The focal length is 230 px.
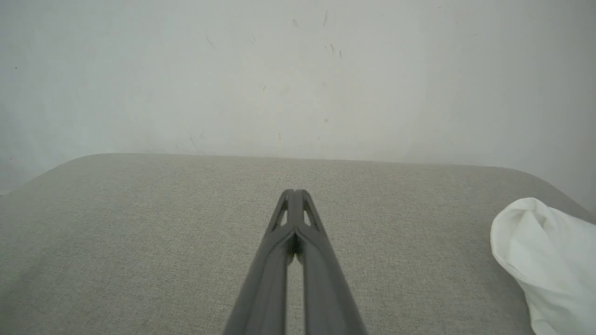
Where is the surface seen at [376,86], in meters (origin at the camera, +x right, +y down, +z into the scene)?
(0.181, -0.185, 0.521)

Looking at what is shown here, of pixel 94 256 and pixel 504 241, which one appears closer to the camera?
pixel 504 241

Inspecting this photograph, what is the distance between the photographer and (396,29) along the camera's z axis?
45.4cm

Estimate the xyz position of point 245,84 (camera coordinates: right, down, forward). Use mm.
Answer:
(-128, -203, 564)

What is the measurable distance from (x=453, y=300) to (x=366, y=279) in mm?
81

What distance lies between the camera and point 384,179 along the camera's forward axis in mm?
394

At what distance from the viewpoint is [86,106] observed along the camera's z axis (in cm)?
66.9

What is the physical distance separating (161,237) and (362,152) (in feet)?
1.616

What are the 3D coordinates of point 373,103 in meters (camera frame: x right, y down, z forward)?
(0.182, -0.151, 0.542)

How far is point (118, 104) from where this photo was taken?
0.649 m

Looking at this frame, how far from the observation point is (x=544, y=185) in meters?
0.392

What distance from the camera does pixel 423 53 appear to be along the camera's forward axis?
46.9cm

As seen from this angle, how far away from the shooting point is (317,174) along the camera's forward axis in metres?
0.412

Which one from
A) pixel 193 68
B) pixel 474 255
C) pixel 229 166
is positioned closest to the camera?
pixel 474 255

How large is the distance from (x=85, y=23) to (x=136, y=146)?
0.346 metres

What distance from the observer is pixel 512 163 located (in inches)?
22.26

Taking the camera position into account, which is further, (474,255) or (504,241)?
(474,255)

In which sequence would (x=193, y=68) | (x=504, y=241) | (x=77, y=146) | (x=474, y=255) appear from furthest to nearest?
(x=77, y=146) → (x=193, y=68) → (x=474, y=255) → (x=504, y=241)

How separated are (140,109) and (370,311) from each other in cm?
74.2

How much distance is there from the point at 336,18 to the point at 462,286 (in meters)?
0.492

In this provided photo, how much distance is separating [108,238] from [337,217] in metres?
0.297

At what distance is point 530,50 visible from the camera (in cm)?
43.2

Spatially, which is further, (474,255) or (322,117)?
(322,117)
